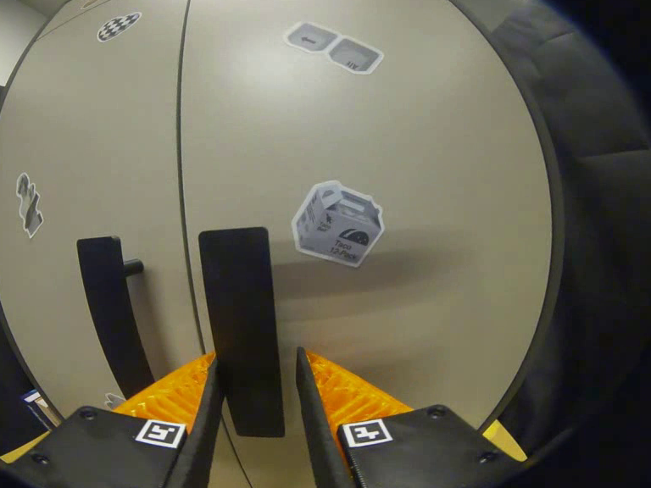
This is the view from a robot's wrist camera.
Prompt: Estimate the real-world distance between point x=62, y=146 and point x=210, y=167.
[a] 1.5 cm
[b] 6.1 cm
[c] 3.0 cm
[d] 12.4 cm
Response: [d]

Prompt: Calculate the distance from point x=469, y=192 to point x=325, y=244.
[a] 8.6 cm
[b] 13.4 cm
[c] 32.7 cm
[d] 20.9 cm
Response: [a]

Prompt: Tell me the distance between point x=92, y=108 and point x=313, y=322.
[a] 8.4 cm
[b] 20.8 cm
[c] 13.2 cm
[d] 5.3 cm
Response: [b]

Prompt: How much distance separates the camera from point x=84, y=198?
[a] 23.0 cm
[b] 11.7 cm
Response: [b]

